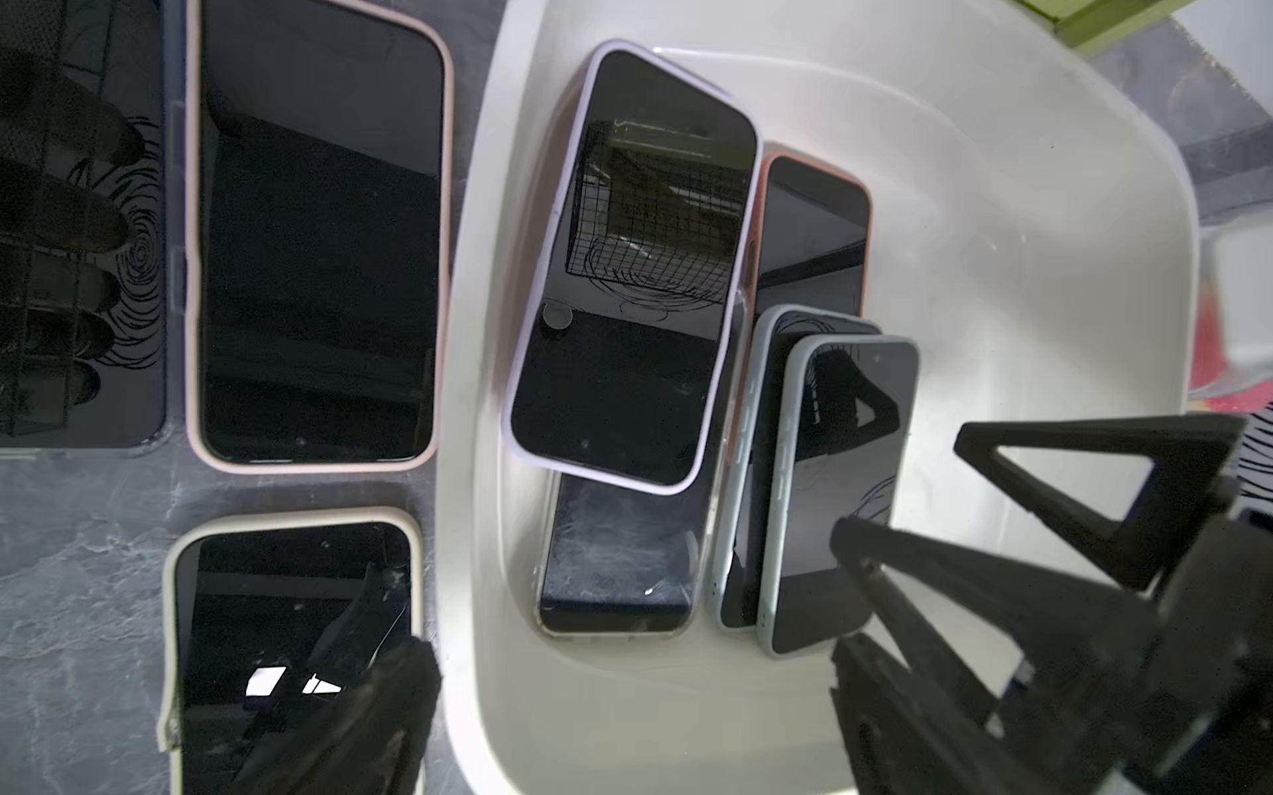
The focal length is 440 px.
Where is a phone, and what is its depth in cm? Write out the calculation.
Position in the image: (620, 346)
Opposite edges: (592, 479), (686, 72)
Apparent size = √((686 - 592)² + (479 - 72)²) = 418 px
Real size ≈ 15.2 cm
Distance from the camera = focal length × real size / apparent size = 440 × 15.2 / 418 = 16.0 cm
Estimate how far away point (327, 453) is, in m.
0.158
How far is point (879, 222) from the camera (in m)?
0.239
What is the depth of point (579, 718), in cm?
15.9
